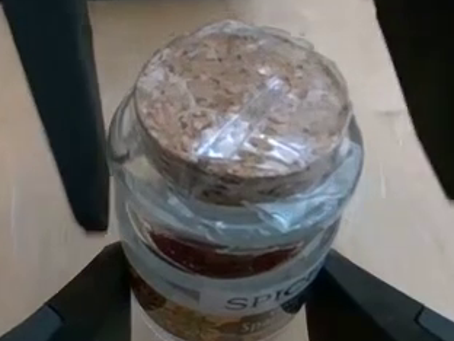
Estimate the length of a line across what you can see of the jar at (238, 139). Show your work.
Actual size ~ 6.6 cm
Edges: (160, 335), (282, 33)
Size in pixels = sqrt((282 - 160)**2 + (335 - 33)**2) = 326 px
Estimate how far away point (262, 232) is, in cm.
6.9
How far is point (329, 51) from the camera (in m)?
0.270
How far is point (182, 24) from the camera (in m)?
0.302
